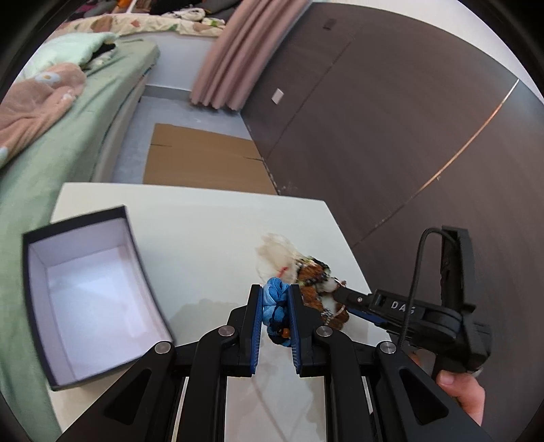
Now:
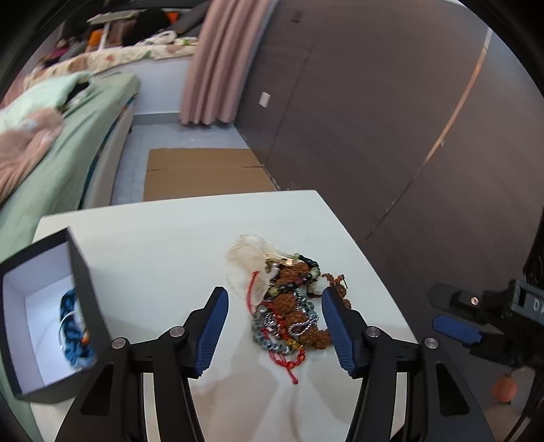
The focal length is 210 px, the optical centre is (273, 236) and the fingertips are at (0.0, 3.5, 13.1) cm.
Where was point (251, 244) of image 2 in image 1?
[281, 244]
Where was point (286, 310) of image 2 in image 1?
[310, 299]
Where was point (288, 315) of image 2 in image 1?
[311, 303]
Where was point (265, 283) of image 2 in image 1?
[291, 277]
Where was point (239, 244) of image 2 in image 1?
[269, 242]
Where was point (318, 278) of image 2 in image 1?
[328, 278]
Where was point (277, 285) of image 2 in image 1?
[302, 279]
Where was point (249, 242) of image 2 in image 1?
[278, 241]
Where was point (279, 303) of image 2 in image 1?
[305, 292]
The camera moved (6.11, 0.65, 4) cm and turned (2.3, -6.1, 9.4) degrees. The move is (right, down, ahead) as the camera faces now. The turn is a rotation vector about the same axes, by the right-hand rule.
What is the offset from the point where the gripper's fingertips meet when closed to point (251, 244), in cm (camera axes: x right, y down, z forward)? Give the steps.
Same point in image 1: (281, 244)
Lens distortion: small
With the camera's turn undone = (281, 244) rotated by (-2.3, 6.1, -9.4) degrees = (305, 249)
Shift in x = 305 - 251 = 54 px
Pixels from centre = 305 - 273 = 32 px
Depth = (focal length * move right - pixels from centre * move ahead) / shift = (210 * 6.11 - 32 * 4) / 54 = (1283.1 - 128) / 54 = 1155.1 / 54 = 21.4 cm
Right of the camera = (x - centre x) * depth / focal length = (251 - 273) * 21.4 / 210 = -2.2 cm
Down from the camera = (y - centre y) * depth / focal length = (244 - 236) * 21.4 / 210 = 0.8 cm
From the fingertips = (right, down, depth) - fingertips = (-2.2, 0.8, 21.4) - (0.0, 3.5, 13.1) = (-2.2, -2.7, 8.3) cm
Would closing now pinch that exact spot? no
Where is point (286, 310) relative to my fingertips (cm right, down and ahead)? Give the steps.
Same point in image 1: (310, 299)
Lens distortion: small
With the camera's turn undone = (310, 299) rotated by (-2.3, 6.1, -9.4) degrees = (345, 301)
Shift in x = 345 - 286 = 59 px
Pixels from centre = 345 - 273 = 72 px
Depth = (focal length * move right - pixels from centre * move ahead) / shift = (210 * 6.11 - 72 * 4) / 59 = (1283.1 - 288) / 59 = 995.1 / 59 = 16.9 cm
Right of the camera ~ 1.1 cm
Down from the camera ~ 6.2 cm
From the fingertips = (right, down, depth) - fingertips = (1.1, 6.2, 16.9) - (0.0, 3.5, 13.1) = (1.1, 2.7, 3.8) cm
Would closing now pinch that exact spot? no
